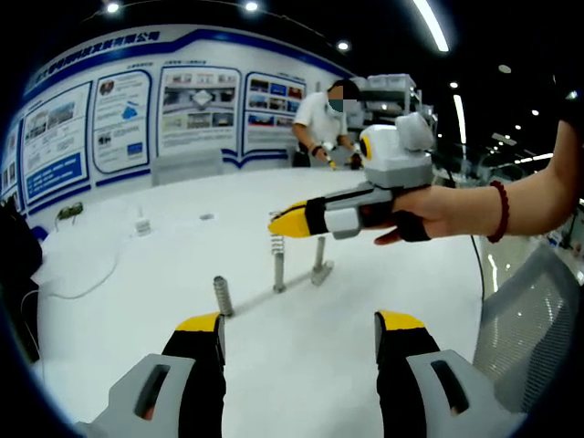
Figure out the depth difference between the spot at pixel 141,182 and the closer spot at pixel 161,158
Something like 27.3 in.
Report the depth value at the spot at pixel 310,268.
That's 12.1 in.
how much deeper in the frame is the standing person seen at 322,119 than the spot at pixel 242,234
By about 38.0 in.
